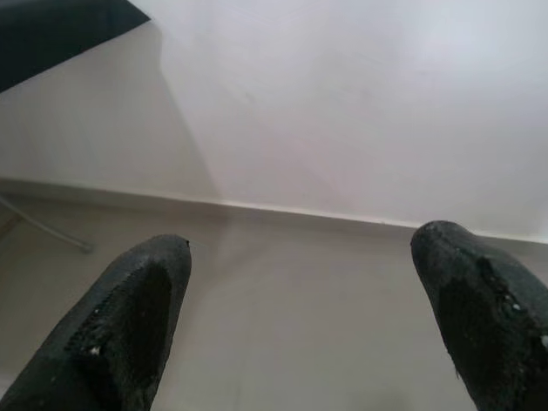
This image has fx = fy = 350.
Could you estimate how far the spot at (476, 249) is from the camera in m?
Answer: About 0.079 m.
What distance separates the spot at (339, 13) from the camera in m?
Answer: About 0.797 m.
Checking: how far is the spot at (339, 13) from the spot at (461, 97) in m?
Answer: About 0.371 m.
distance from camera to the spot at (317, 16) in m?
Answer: About 0.805 m.
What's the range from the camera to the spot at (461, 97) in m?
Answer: About 0.879 m.
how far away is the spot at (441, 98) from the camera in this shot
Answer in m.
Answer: About 0.885 m.
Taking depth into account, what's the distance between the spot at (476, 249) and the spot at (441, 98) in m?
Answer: About 0.932 m.
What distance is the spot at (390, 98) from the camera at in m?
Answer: About 0.897 m.
